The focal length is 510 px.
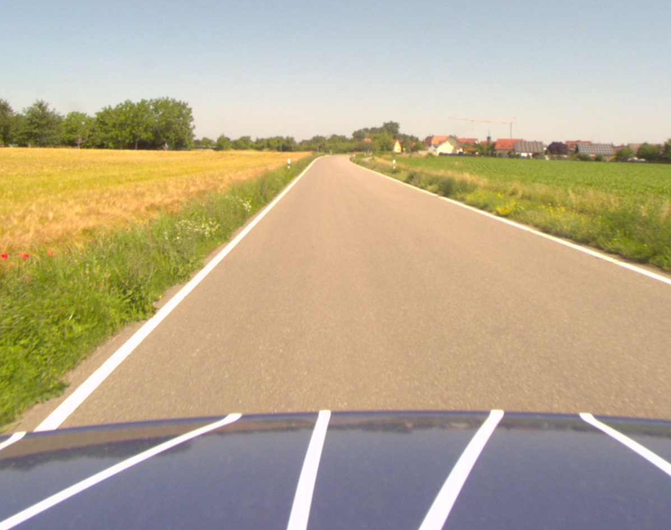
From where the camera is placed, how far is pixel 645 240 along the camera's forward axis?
7.34 meters

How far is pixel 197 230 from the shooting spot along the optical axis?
28.4 feet

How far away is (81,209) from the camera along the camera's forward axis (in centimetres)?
1209

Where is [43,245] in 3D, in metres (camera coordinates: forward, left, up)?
(7.01, 4.00, 0.28)

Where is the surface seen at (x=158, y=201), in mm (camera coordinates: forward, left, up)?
(13022, 4561, 1647)

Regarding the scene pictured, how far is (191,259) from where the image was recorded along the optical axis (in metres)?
6.90

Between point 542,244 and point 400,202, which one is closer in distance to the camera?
point 542,244

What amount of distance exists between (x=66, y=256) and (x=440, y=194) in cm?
1353

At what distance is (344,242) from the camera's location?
962 centimetres

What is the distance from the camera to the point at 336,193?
777 inches

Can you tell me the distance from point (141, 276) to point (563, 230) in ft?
23.0

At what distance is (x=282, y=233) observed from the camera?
10.5 metres

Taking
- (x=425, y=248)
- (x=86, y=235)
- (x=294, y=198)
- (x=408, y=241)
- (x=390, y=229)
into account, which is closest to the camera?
(x=86, y=235)

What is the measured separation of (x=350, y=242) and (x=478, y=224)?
3.45 meters

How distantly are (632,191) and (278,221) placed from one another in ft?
90.7

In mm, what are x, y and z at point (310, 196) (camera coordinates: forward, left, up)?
(18557, 919, 2537)

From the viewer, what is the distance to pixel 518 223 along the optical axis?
11110 mm

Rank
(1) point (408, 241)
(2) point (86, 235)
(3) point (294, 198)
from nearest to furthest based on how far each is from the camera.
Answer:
(2) point (86, 235) < (1) point (408, 241) < (3) point (294, 198)

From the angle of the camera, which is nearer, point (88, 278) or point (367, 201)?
point (88, 278)

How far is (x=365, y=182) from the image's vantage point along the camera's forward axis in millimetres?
25525

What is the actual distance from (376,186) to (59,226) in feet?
49.7

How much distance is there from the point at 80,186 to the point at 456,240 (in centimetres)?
1720

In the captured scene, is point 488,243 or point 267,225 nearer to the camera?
point 488,243
